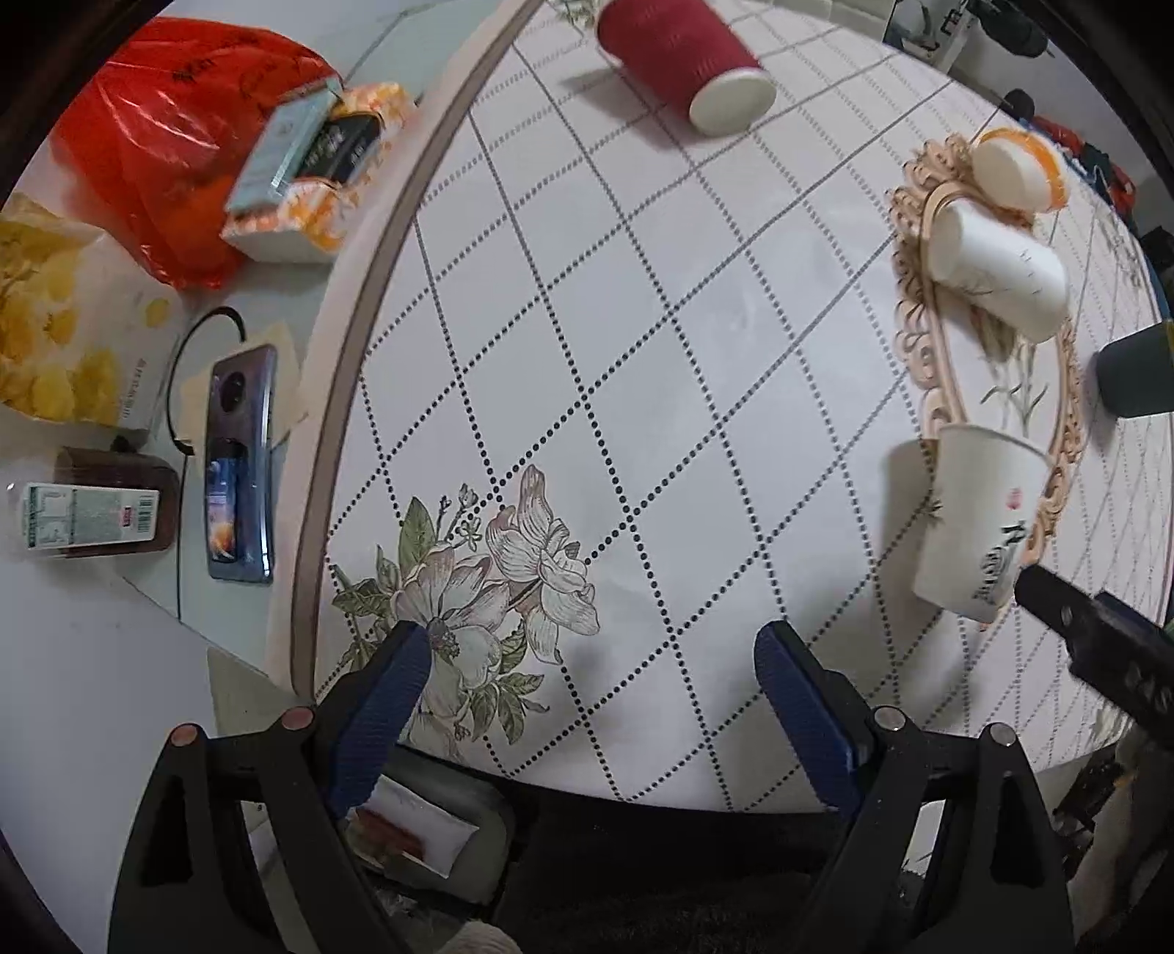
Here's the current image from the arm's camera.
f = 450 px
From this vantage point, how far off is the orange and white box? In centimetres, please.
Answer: ~19.5 cm
